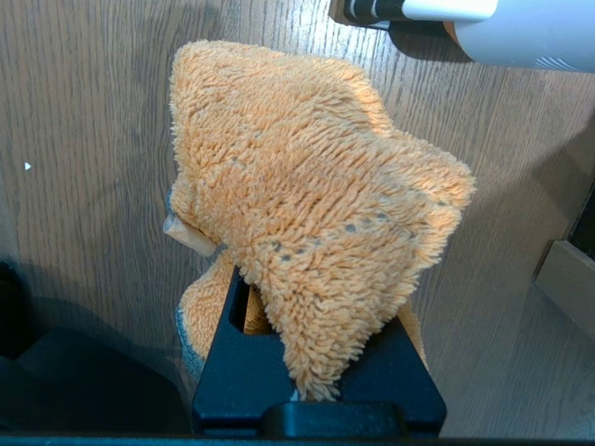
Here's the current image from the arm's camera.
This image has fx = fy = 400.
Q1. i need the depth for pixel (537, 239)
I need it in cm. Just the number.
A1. 45.4

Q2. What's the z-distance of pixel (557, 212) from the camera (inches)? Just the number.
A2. 17.3

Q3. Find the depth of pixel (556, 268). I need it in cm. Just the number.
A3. 43.7

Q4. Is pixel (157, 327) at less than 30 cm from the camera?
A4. Nope.

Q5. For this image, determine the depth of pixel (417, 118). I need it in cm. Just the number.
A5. 39.5

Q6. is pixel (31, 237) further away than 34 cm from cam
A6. Yep.

